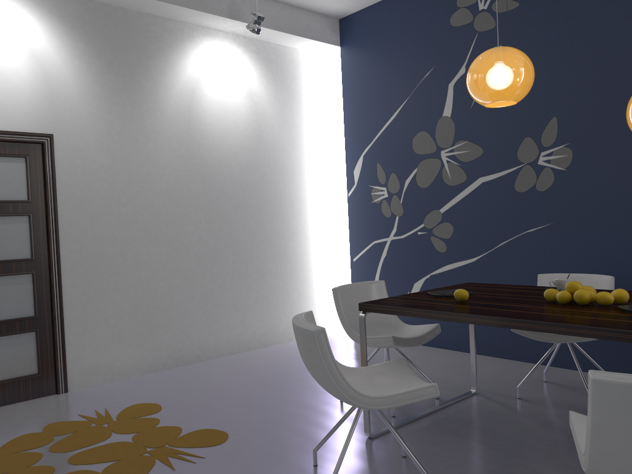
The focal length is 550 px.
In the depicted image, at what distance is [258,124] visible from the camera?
5.67 meters

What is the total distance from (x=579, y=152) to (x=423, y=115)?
5.09 ft

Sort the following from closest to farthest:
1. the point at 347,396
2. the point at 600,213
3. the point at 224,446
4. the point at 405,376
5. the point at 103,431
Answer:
the point at 347,396 → the point at 405,376 → the point at 224,446 → the point at 103,431 → the point at 600,213

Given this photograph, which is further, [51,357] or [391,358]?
[391,358]

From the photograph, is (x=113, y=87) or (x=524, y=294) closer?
(x=524, y=294)

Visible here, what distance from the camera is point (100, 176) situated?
4.58 metres

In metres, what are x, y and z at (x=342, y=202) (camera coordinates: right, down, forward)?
(0.31, -0.41, 6.46)

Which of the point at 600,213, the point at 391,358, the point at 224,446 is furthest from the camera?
the point at 391,358

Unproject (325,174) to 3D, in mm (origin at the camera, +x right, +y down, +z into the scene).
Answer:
(110, -720, 6290)

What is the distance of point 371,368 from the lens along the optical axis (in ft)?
9.28

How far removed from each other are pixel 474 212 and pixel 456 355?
1301 mm

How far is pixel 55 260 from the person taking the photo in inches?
171

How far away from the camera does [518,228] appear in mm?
4600

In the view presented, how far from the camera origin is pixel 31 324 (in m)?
4.23

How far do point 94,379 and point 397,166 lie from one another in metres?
3.41

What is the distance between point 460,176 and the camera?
5.00 metres

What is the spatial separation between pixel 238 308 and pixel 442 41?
322 cm

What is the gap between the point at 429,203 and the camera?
526 centimetres

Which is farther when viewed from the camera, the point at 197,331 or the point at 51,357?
the point at 197,331

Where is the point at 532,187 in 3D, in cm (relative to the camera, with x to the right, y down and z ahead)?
(178, -40, 449)

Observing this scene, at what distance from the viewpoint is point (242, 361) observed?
513 cm

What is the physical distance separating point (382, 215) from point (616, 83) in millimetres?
2458

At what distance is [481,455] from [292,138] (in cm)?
398
